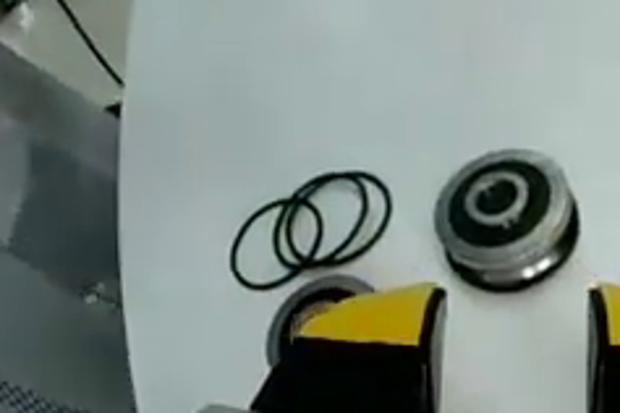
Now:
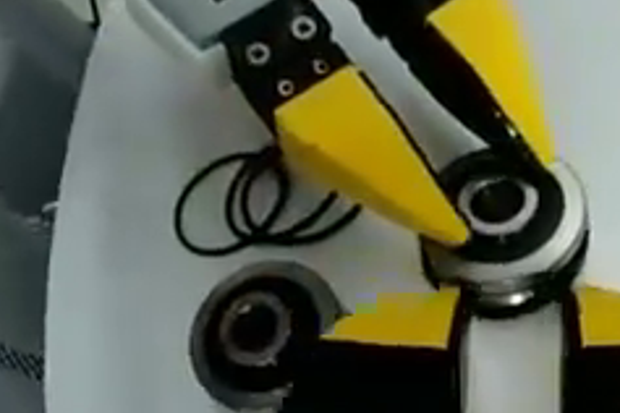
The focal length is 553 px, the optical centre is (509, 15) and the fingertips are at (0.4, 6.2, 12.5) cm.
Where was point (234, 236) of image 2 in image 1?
[285, 268]
